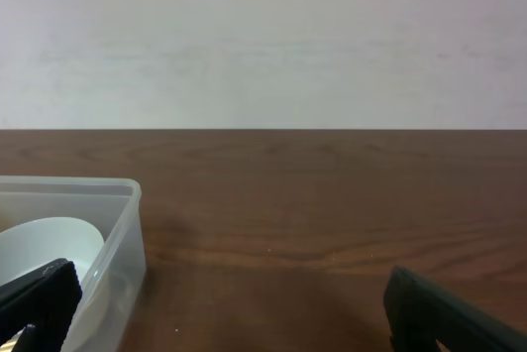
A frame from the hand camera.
(1) how far forward along the approach axis is the container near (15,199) relative to the finger tips
Solution: Around 19 centimeters
(2) Give the horizontal offset in the image from the fingertips to the container.
Solution: Left: 20 centimeters
